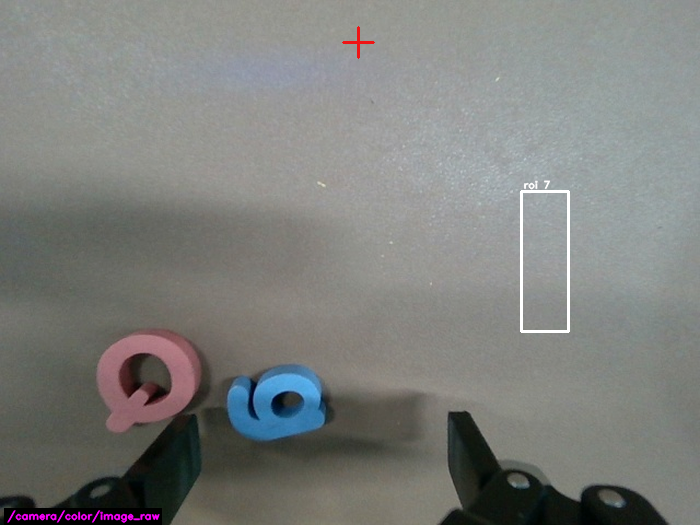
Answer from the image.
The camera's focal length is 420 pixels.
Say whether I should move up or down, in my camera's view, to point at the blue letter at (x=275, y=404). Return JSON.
{"result": "up"}

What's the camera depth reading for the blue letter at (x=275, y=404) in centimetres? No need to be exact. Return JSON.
{"result_cm": 15}

